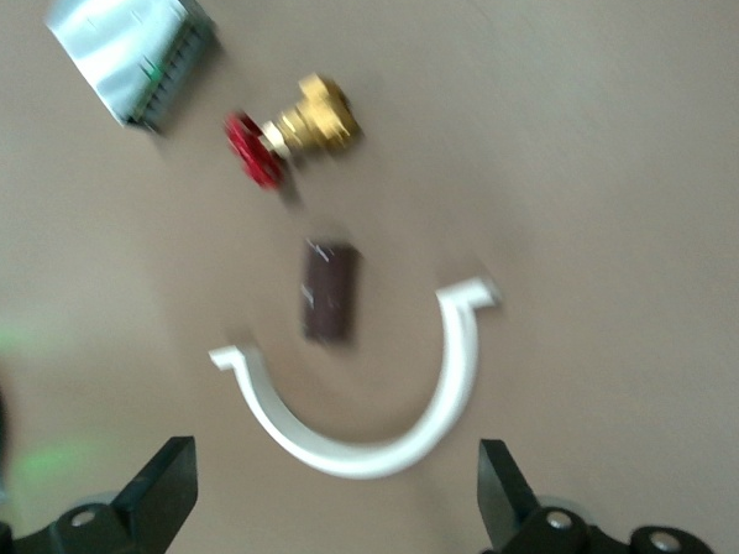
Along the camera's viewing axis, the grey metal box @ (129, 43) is 13.5 inches out.
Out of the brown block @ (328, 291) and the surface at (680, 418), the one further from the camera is the brown block @ (328, 291).
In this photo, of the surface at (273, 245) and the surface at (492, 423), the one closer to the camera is the surface at (492, 423).
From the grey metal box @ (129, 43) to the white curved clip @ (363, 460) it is 13.0 inches.
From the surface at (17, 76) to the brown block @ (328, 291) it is 16.8 inches.
